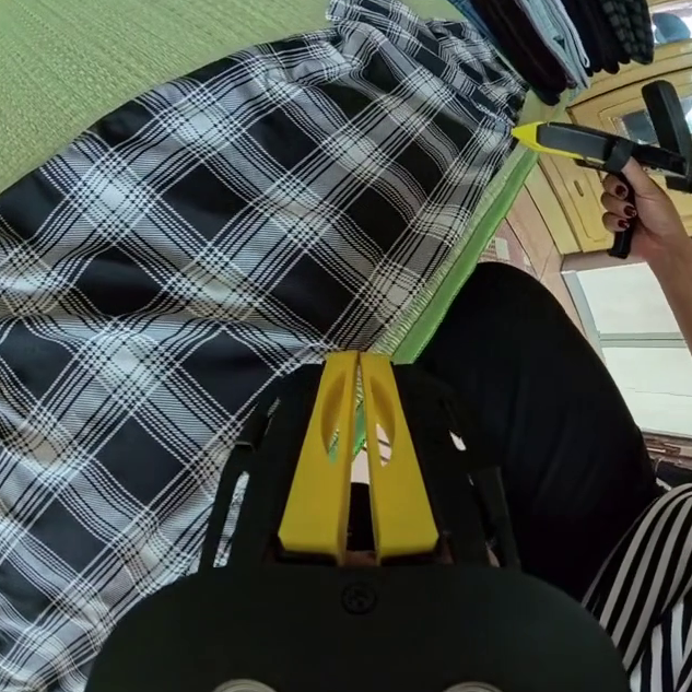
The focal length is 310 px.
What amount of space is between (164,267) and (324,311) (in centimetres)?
10.5

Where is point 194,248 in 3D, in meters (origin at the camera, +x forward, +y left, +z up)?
(0.168, 0.092, 0.060)

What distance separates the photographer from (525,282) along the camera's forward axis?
0.904ft

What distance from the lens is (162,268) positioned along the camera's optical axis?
0.527 ft

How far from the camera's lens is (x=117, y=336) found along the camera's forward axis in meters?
0.147

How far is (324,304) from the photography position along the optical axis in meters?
0.204

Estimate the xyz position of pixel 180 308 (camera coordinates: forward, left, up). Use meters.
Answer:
(0.166, 0.097, 0.023)

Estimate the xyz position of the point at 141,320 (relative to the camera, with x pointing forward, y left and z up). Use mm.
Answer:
(154, 118, 16)

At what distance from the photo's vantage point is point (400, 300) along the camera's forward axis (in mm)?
225

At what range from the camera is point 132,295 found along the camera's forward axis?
0.499 ft

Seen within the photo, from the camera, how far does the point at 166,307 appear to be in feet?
0.532

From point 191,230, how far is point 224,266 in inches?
1.22

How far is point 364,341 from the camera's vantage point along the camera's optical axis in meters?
0.217

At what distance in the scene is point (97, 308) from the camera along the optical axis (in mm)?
141

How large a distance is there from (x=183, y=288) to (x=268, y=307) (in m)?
0.054
